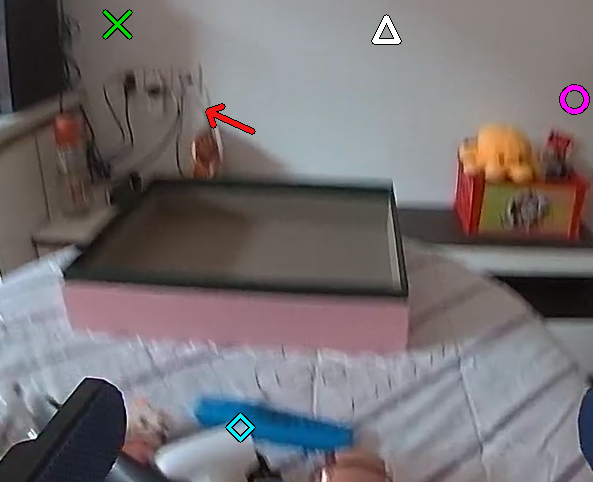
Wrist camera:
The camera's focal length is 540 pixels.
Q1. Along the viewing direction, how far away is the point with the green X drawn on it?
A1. 1.42 m or so.

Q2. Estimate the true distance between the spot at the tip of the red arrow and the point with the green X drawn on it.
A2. Around 0.38 m.

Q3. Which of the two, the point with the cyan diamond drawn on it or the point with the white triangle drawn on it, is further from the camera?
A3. The point with the white triangle drawn on it is further away.

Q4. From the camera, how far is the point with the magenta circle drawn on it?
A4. The camera is 1.37 m from the point with the magenta circle drawn on it.

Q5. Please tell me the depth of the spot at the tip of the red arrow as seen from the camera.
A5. Close to 1.51 m.

